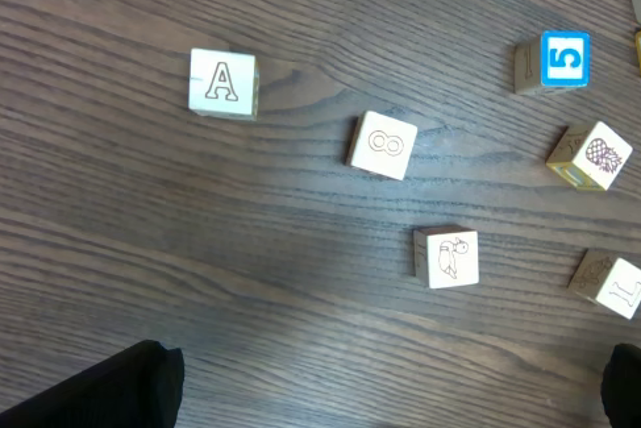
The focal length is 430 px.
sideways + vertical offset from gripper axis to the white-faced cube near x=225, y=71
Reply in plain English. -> Correction is 74 millimetres to the left and 44 millimetres up.
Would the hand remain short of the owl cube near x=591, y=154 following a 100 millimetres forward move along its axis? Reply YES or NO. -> YES.
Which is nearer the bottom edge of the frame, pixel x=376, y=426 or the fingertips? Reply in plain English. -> Pixel x=376, y=426 is closer to the bottom edge than the fingertips.
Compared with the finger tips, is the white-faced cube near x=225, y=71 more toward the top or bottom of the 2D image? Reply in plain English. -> The white-faced cube near x=225, y=71 is nearer the top of the 2D image than the finger tips.
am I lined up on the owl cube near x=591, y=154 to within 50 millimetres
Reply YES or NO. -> NO.
